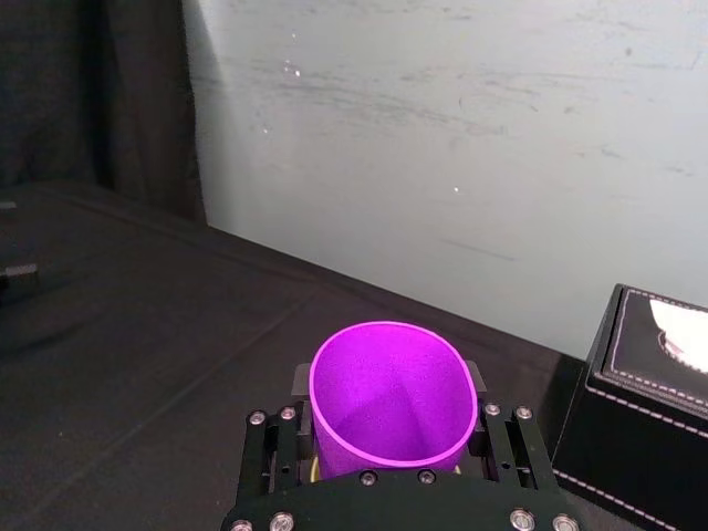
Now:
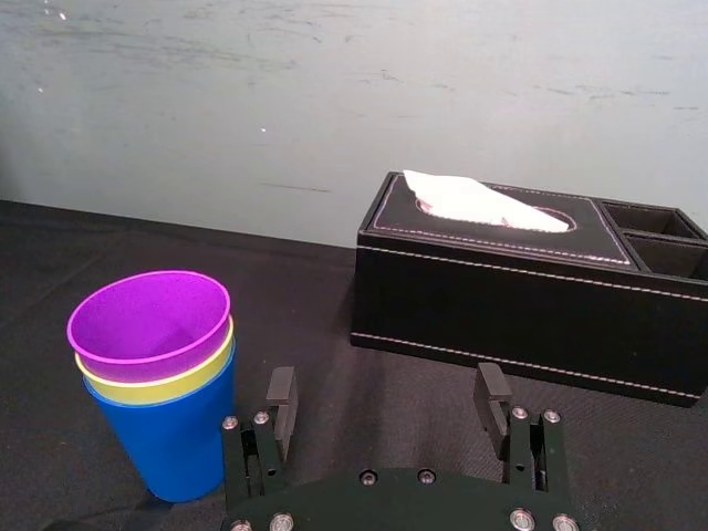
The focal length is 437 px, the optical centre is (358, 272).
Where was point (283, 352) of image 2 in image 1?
[471, 468]
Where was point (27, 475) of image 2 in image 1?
out of view
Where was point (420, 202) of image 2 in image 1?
[666, 341]
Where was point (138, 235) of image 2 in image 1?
[333, 289]
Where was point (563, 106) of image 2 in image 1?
out of view
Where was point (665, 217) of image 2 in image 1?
out of view
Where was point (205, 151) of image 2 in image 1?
[394, 200]
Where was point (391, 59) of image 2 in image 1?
[616, 134]
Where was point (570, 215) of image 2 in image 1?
out of view
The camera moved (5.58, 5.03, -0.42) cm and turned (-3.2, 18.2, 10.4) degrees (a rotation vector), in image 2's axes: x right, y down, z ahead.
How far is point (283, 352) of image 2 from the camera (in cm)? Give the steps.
Match in image 1: (471, 468)
Lens distortion: small
Without the rotation = (471, 468) rotated by (3.2, -18.2, -10.4) degrees = (359, 422)
Parallax in x = 359 - 283 = 76 px
Pixels from centre = 359 - 358 = 1 px
Depth = (focal length · move right - pixels from centre · move ahead) / parallax = (437 · 5.58 - 1 · (-0.42)) / 76 = (2438.46 - (-0.42)) / 76 = 2438.88 / 76 = 32.1 cm
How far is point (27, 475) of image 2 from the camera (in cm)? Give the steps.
Match in image 1: out of view, so can't triangulate
Depth by eye ≈ 22.8 cm
